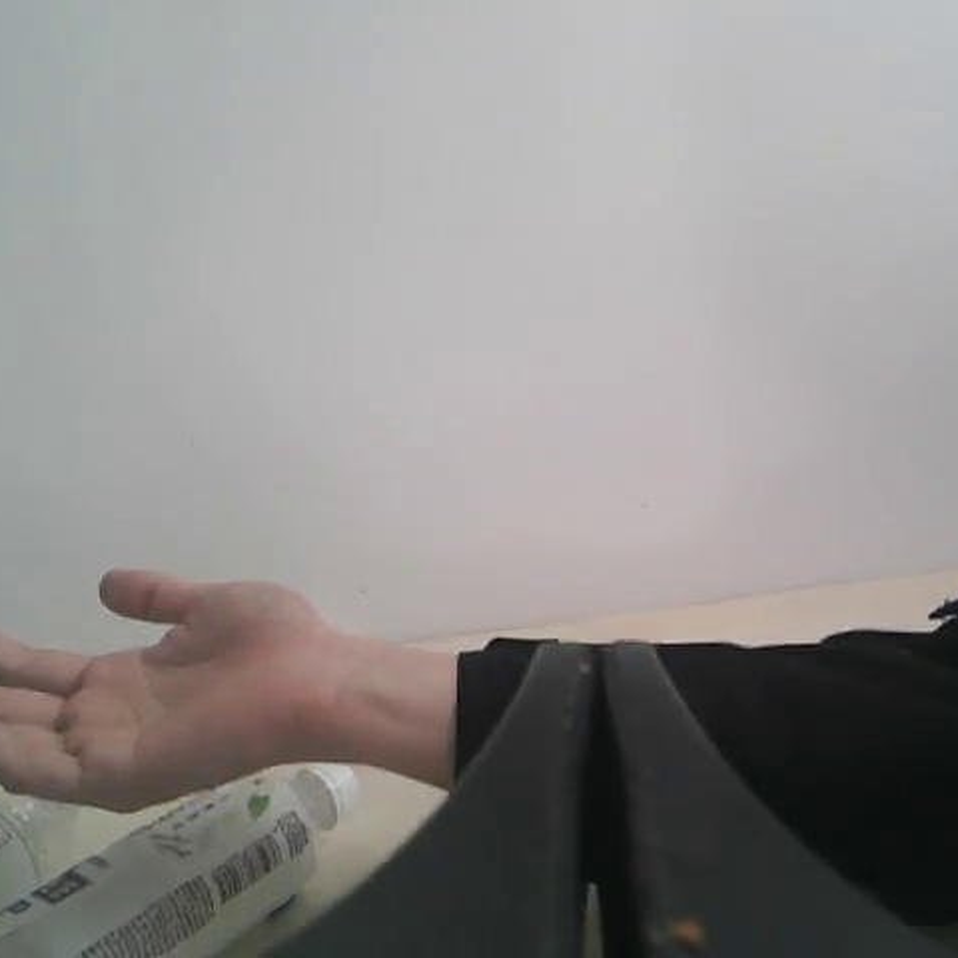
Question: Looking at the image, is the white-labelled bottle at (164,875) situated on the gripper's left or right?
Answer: left

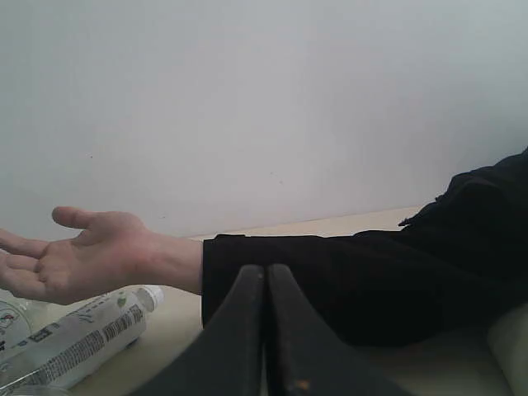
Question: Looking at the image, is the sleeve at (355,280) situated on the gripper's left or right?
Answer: right

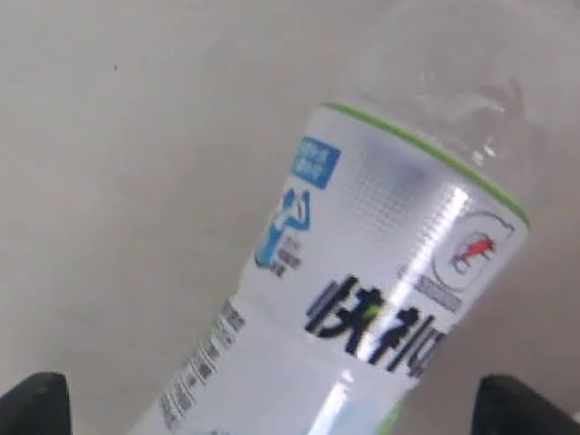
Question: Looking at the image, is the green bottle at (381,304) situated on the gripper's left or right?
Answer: right

